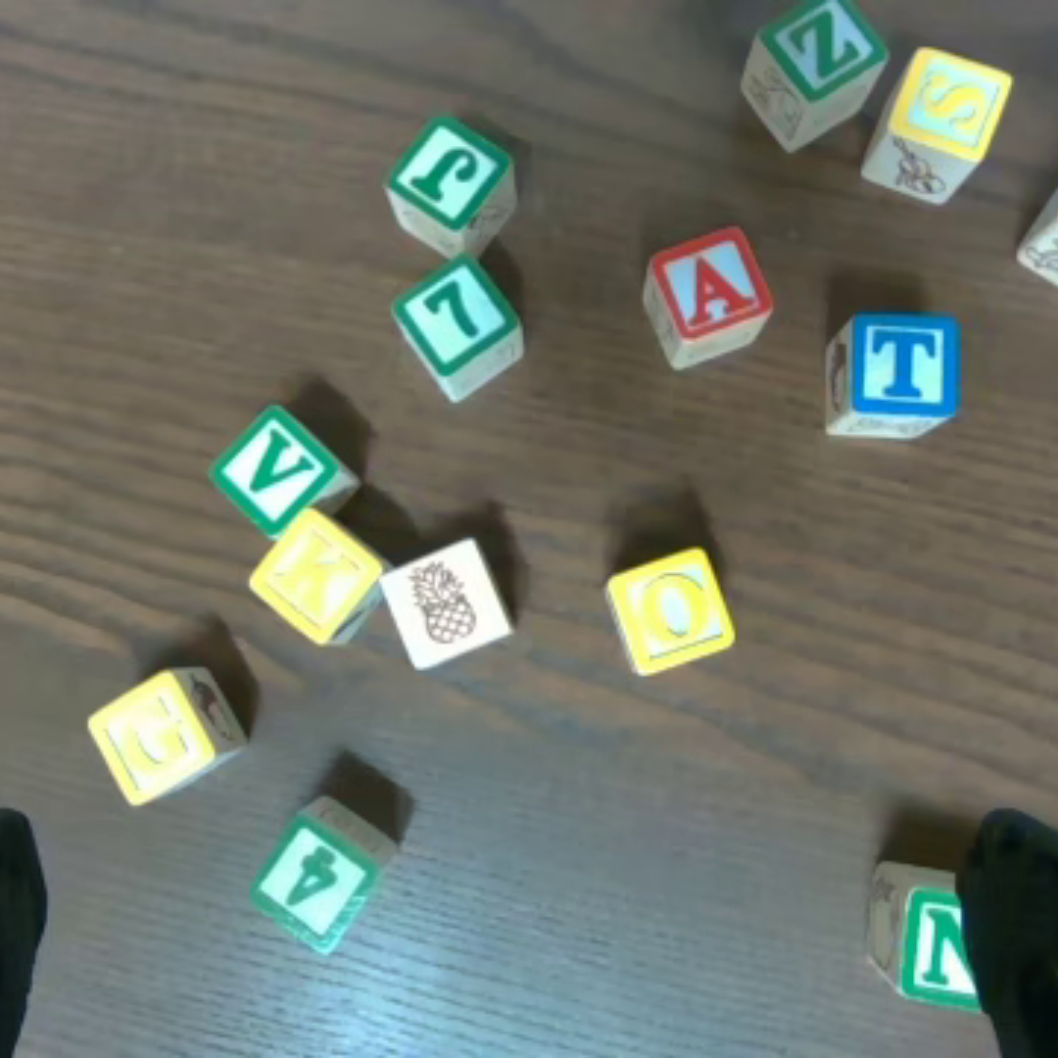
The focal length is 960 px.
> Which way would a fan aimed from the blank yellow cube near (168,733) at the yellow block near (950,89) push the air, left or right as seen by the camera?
right
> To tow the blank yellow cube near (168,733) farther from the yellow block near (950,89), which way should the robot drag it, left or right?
left
